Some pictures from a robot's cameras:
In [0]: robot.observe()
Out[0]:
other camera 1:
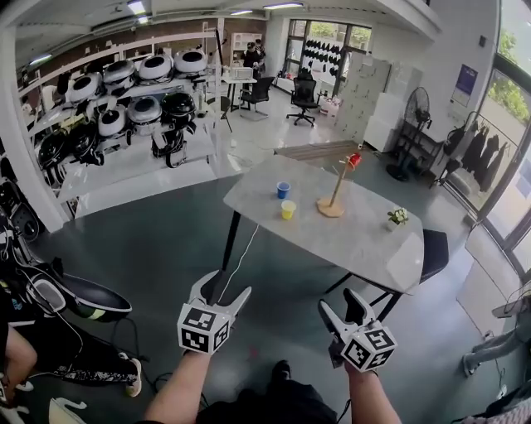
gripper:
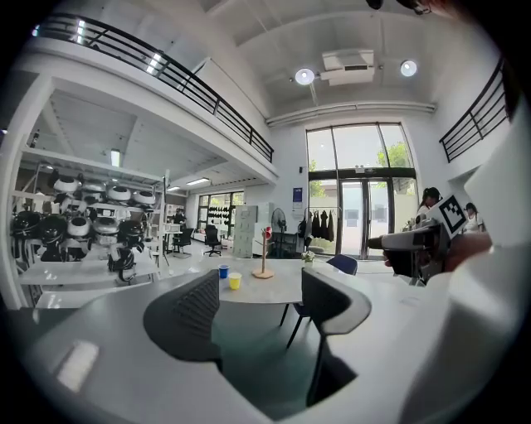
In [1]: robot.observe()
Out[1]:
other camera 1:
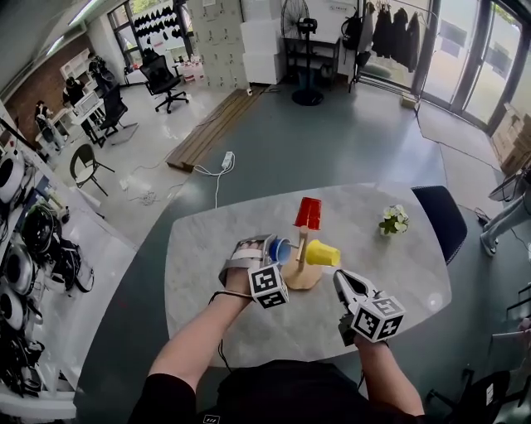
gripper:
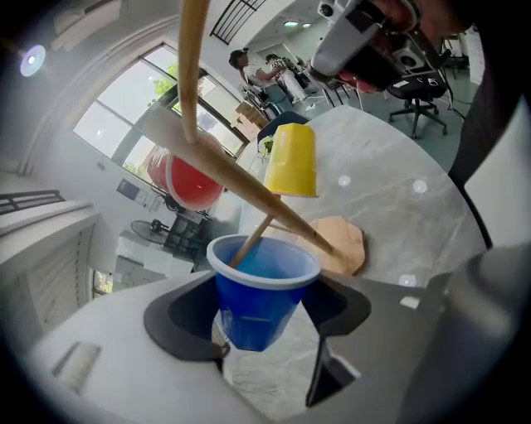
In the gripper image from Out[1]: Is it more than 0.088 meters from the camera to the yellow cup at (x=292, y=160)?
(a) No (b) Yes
(b)
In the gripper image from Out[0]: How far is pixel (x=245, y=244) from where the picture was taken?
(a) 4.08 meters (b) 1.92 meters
(a)
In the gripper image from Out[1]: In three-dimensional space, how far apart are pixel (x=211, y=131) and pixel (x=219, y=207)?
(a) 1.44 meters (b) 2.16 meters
(b)
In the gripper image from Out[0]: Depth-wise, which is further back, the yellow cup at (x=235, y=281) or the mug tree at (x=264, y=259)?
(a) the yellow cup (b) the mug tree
(b)
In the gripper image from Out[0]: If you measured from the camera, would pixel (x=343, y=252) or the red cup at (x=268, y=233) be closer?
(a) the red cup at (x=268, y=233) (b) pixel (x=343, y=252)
(a)
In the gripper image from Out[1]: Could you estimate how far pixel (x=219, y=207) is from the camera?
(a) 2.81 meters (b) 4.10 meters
(a)
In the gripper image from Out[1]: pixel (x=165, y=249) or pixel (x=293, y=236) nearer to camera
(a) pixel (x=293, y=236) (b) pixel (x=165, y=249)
(a)
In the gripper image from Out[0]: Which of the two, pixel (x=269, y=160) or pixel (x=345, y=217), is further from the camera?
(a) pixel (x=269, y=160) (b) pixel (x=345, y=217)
(a)
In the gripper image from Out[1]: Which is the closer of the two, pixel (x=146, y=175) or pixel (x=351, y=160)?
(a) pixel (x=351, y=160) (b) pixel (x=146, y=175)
(a)
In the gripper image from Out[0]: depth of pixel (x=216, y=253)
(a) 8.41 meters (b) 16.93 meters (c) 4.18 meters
(c)
